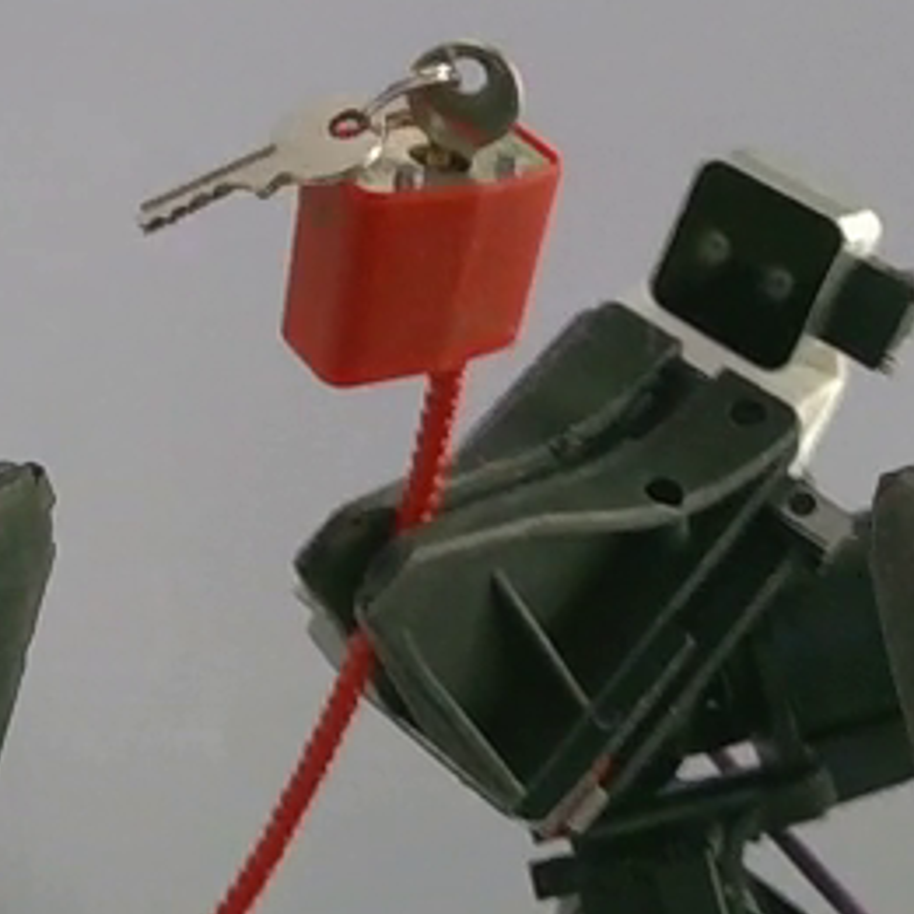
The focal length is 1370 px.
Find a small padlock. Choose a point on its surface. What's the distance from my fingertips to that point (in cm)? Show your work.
Where the fingertips would meet: pixel (454, 501), depth ~ 14.9 cm
Small padlock: pixel (421, 250), depth ~ 17.7 cm
Forward = object depth - fingertip depth = 17.7 - 14.9 = 2.8 cm
Right of the fingertips ~ -0.5 cm
Down from the fingertips ~ -2.9 cm
Total distance = sqrt(forward**2 + right**2 + down**2) = sqrt(2.8**2 + (-0.5)**2 + (-2.9)**2) = 4.1 cm
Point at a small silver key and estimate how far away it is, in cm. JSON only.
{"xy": [320, 145], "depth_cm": 16.8}
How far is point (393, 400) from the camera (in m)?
0.67
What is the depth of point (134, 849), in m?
0.66
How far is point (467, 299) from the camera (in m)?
0.18
